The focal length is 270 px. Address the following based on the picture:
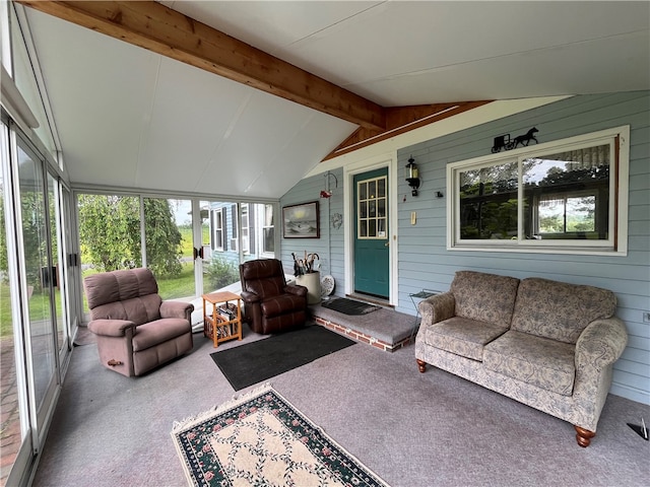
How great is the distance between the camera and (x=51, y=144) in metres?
3.04

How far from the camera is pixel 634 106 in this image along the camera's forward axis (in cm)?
221

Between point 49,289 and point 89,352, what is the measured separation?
1.46m

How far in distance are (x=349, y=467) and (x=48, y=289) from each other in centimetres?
269

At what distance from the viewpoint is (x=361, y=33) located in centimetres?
188

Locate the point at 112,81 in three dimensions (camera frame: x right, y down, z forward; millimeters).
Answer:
(-1910, -1454, 2457)

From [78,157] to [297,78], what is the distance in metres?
2.92

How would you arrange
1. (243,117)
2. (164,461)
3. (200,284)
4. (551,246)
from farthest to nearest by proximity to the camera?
(200,284) > (243,117) > (551,246) > (164,461)

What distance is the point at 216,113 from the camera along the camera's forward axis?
3.19 meters

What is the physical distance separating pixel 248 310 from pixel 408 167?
294 centimetres

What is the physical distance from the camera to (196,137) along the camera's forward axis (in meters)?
3.53

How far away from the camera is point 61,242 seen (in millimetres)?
3420

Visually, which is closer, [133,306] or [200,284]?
[133,306]

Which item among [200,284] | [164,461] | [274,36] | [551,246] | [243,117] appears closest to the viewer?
[164,461]

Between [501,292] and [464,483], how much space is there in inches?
68.3

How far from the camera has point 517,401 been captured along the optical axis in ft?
7.10

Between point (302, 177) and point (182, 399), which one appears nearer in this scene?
point (182, 399)

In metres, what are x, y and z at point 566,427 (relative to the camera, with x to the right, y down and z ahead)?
(1.71, 1.30, 1.94)

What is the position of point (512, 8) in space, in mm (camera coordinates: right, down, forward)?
(969, -1216, 1416)

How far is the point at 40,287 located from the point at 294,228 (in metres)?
4.14

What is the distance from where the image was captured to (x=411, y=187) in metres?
3.77

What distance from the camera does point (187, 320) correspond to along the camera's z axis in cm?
316

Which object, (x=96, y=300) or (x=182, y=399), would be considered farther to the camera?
(x=96, y=300)
